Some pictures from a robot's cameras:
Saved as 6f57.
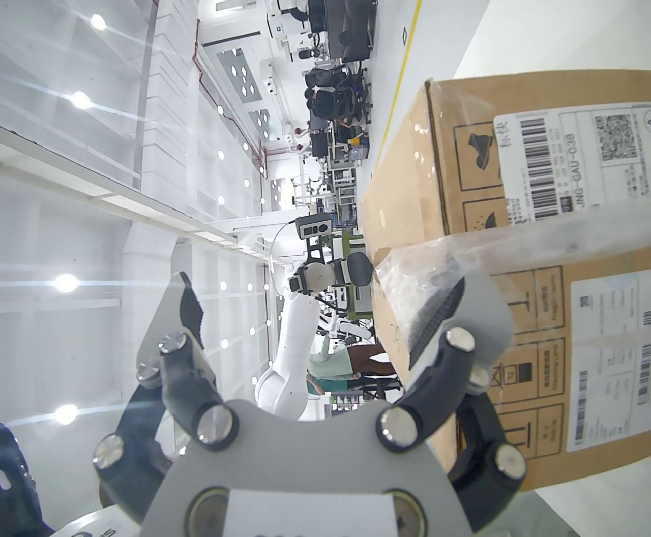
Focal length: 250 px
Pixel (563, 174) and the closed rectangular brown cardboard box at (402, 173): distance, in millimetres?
91

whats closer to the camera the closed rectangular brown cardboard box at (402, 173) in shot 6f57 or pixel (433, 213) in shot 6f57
pixel (433, 213) in shot 6f57

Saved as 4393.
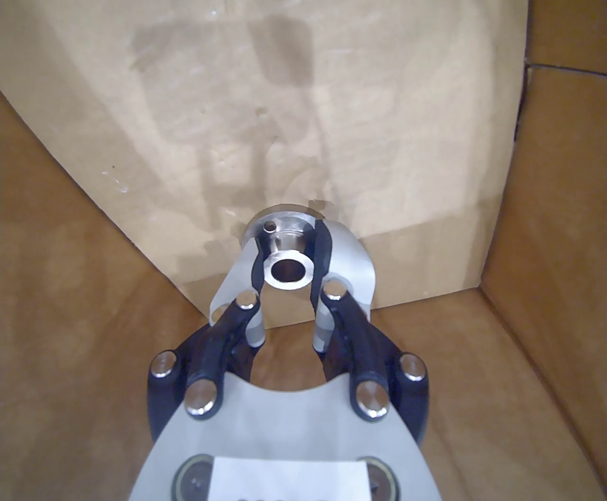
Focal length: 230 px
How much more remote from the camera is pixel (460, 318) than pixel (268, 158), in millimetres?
51

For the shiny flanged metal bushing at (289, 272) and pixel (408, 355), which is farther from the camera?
shiny flanged metal bushing at (289, 272)

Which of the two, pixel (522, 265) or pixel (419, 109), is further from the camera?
pixel (522, 265)

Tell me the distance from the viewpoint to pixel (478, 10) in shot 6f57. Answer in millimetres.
1174

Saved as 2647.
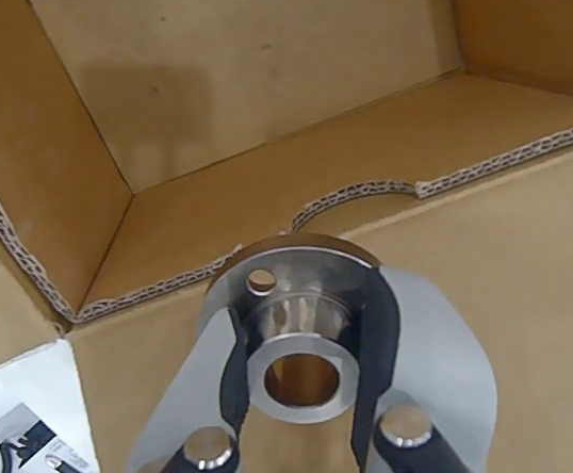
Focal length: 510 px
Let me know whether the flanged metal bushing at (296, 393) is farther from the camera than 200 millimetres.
no

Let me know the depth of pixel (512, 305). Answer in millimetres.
163

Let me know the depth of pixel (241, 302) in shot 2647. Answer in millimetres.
126

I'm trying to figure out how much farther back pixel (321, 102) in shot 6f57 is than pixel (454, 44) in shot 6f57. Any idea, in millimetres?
2762

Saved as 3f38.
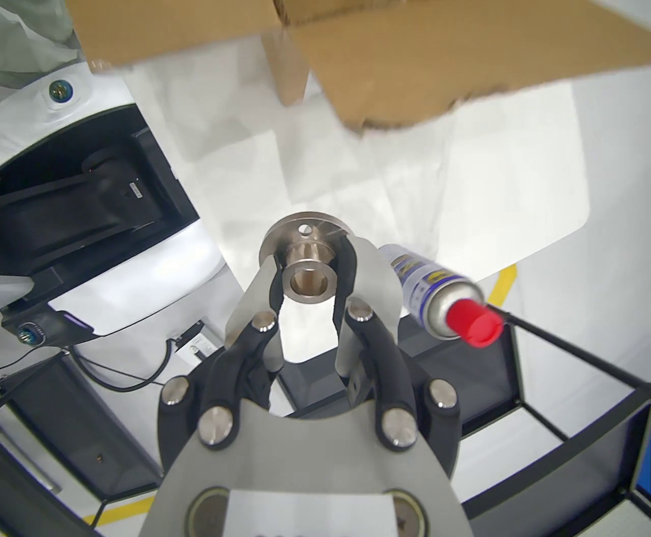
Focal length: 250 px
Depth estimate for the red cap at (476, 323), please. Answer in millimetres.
189

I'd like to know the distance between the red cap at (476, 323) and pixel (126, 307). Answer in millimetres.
724

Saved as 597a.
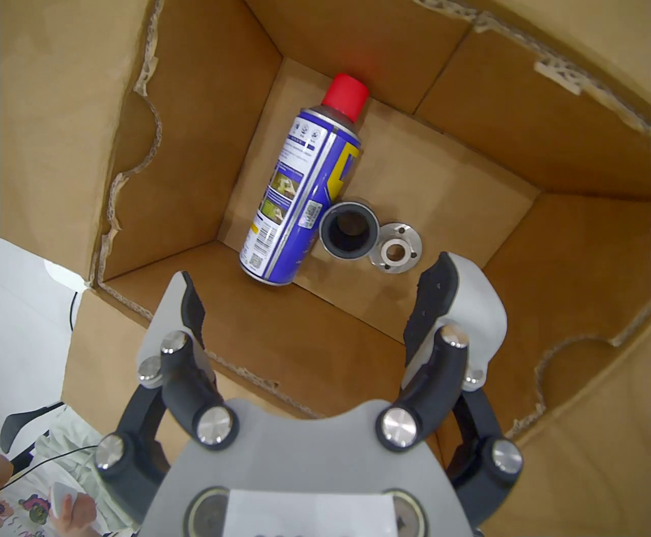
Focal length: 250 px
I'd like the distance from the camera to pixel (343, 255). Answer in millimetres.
211

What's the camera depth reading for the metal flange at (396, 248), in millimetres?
263

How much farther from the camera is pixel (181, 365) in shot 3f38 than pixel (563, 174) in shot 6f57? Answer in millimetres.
869

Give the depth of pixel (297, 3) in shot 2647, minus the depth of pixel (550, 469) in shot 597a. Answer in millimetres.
185

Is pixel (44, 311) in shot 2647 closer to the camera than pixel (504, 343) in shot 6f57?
no

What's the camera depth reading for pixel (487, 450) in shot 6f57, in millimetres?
61

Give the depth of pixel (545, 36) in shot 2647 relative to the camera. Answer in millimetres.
222

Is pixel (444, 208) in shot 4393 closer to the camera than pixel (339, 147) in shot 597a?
yes

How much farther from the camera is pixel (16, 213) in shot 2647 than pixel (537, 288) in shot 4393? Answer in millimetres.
80

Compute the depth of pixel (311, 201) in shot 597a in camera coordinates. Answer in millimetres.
210

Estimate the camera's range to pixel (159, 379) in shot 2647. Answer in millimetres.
179

